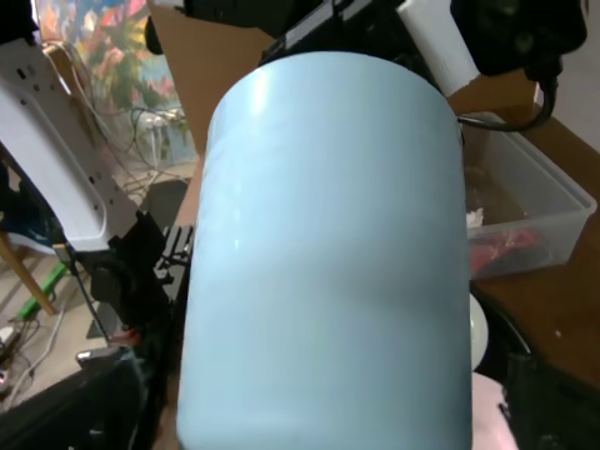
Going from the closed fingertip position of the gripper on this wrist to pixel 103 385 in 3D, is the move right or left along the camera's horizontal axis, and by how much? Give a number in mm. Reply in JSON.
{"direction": "left", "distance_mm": 43}

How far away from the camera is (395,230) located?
81mm

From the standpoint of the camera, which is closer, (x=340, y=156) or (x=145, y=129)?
(x=340, y=156)

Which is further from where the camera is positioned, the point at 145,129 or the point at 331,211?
the point at 145,129

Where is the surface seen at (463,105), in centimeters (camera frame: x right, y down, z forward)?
(43.5, -31.7, 104.9)

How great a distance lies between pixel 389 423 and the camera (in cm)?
6.9

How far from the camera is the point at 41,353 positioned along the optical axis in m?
1.828

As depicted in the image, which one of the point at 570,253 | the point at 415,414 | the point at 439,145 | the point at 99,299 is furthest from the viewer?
the point at 570,253

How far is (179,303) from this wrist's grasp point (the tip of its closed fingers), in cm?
53.3

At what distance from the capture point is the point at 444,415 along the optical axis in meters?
0.075

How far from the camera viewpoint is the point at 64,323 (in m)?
1.961

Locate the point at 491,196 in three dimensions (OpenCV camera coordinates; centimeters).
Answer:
(34.5, -5.0, 70.6)

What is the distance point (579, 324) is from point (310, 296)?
532 mm

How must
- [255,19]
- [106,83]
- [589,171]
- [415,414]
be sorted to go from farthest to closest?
1. [106,83]
2. [589,171]
3. [255,19]
4. [415,414]

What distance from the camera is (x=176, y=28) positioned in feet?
3.054

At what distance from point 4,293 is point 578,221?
2.528m

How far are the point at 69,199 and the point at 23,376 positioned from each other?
1742 mm

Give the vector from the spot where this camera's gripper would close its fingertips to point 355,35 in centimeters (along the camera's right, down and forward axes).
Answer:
(1.9, -11.7, 8.1)

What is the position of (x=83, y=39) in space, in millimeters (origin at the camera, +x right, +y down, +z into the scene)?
(-1324, -1138, 2546)

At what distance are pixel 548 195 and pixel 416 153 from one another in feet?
1.909

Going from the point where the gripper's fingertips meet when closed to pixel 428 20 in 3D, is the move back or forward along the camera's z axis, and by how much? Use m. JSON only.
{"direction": "forward", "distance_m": 0.082}

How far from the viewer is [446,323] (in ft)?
0.270

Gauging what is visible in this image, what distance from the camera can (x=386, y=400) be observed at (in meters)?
0.070

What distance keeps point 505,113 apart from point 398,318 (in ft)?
3.622

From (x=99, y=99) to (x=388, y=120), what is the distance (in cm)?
309.3

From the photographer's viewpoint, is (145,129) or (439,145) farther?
(145,129)

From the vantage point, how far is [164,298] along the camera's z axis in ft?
1.798
